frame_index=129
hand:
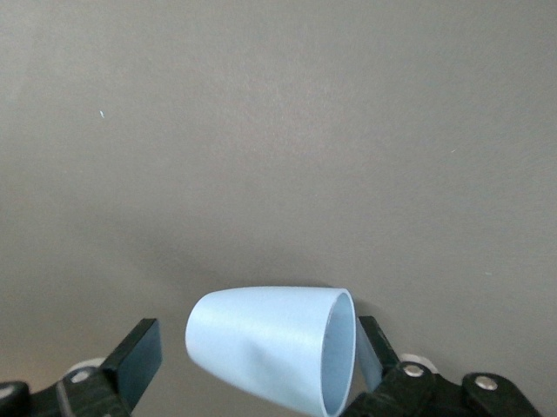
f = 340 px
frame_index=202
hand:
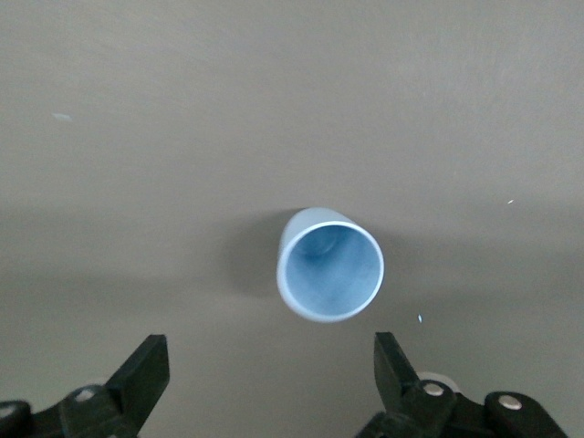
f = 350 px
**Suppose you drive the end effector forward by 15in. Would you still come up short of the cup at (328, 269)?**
No.

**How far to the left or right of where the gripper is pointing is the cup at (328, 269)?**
1.7in to the right.

